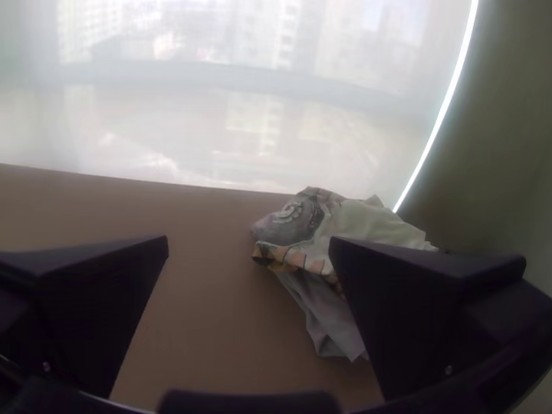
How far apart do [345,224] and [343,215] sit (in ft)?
0.054

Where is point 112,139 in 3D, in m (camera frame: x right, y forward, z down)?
(-0.489, 0.660, -0.194)

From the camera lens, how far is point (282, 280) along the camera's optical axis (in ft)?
1.350

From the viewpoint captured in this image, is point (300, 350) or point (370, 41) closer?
point (300, 350)

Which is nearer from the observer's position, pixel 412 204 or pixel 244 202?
pixel 244 202

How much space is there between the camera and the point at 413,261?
0.063 metres

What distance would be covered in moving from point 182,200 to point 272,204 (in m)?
0.185

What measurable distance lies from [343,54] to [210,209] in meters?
0.487

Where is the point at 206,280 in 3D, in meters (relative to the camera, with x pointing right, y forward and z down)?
(-0.107, 0.395, 0.119)

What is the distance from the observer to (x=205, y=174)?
2.529 feet

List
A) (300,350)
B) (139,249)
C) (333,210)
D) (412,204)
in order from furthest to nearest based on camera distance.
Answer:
(412,204) > (333,210) > (300,350) > (139,249)

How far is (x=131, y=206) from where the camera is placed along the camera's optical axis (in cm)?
46.9

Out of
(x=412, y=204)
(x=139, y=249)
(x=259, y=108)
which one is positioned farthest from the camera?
(x=412, y=204)

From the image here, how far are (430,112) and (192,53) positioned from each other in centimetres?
69.9

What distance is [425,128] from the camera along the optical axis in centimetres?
70.9

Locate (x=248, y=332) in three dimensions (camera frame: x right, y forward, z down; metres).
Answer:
(-0.035, 0.348, 0.182)

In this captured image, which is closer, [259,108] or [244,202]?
[244,202]

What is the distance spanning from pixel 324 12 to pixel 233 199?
0.483 m

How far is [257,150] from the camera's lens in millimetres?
731

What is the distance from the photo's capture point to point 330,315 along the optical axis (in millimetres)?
340

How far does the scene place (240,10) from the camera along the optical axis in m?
0.470

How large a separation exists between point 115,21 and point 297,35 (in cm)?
46.0

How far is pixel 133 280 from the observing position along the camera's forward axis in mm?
75
